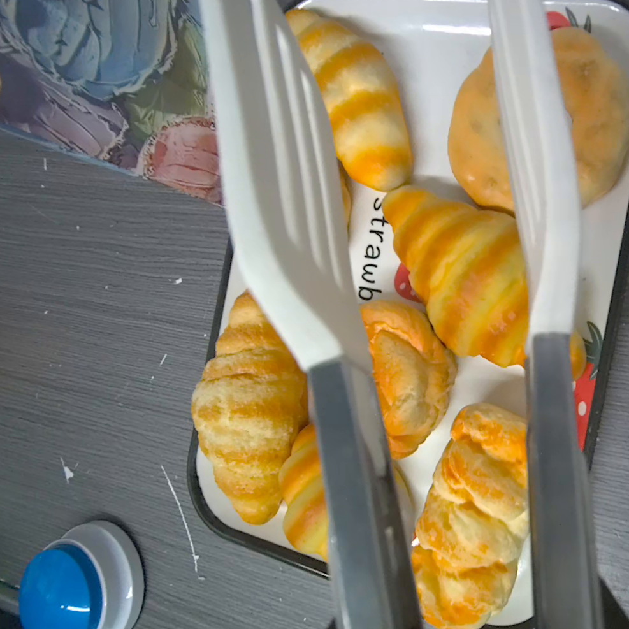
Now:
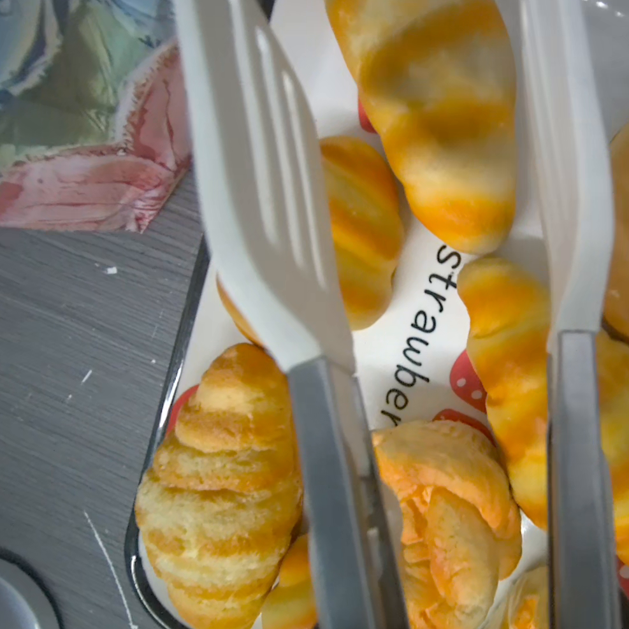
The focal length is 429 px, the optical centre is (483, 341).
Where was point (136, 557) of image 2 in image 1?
[194, 476]
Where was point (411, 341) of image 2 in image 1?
[366, 267]
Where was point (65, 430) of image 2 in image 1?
[149, 403]
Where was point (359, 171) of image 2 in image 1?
hidden
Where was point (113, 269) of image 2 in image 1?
[179, 279]
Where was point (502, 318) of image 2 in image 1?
[406, 216]
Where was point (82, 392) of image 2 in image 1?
[160, 371]
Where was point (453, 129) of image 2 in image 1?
[357, 112]
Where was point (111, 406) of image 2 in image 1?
[179, 376]
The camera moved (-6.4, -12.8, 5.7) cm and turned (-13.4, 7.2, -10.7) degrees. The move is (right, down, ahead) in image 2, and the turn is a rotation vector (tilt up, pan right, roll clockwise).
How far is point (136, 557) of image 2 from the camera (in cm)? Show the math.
In image 1: (194, 476)
Lens distortion: small, but non-square pixels can throw off triangulation
Depth ≈ 22.3 cm
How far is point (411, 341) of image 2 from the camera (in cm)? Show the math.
In image 1: (366, 267)
Lens distortion: small
Corrected for the turn = (366, 267) rotated by (13.4, -7.2, 10.7) degrees = (322, 122)
Disparity in y = 122 − 341 = -219 px
Pixels from centre = 122 − 341 = -219 px
Depth = (focal length × move down − pixels from centre × move ahead) / disparity = (429 × (-12.8) − (-219) × 5.7) / (-219) = (-5491.2 − (-1248.3)) / (-219) = -4242.9 / (-219) = 19.4 cm
